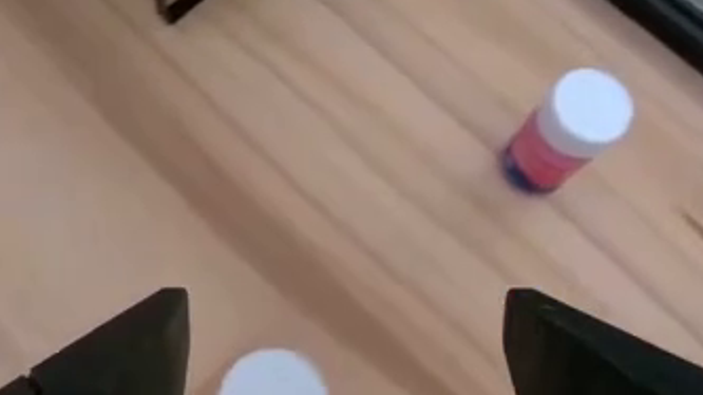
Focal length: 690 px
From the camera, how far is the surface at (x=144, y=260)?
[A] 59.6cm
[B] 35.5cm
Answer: [B] 35.5cm
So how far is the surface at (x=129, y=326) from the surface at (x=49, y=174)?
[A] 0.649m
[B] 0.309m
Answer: [B] 0.309m
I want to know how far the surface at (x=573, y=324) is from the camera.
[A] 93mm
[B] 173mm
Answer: [A] 93mm
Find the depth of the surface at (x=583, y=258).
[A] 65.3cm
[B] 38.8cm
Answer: [B] 38.8cm
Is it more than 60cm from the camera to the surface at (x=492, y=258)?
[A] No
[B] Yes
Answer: [A] No
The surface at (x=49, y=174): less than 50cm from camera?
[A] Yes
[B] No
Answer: [A] Yes
